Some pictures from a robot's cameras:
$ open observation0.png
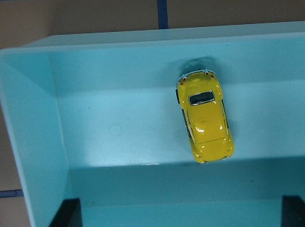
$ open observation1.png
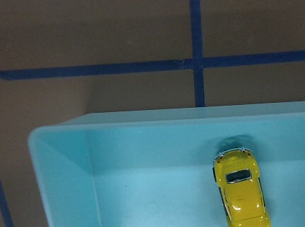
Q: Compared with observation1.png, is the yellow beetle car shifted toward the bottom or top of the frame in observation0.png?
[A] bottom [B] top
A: B
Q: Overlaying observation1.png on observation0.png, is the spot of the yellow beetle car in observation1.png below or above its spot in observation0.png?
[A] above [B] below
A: B
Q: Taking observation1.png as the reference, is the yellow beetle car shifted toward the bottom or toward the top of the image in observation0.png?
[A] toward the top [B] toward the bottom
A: A
